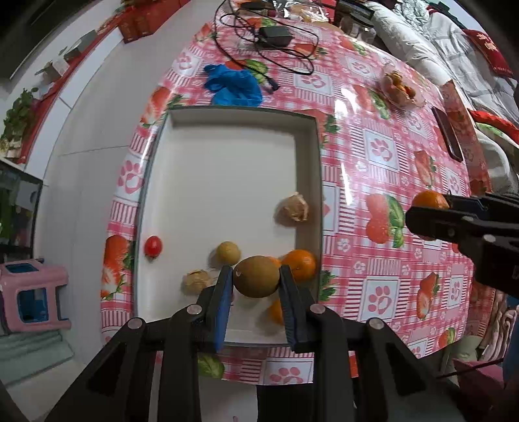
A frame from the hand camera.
Side to side, the width of the brown fruit located at (x=256, y=276) is about 2.6cm.
The white tray located at (x=222, y=167) and the yellow fruit located at (x=227, y=251) are 10.9cm apart.
The range from the camera to the brown fruit located at (x=256, y=276) is 10.7cm.
Along the camera's viewing axis, the white tray is 24.9cm out.
The yellow fruit located at (x=227, y=251) appears at a camera distance of 21.1cm.
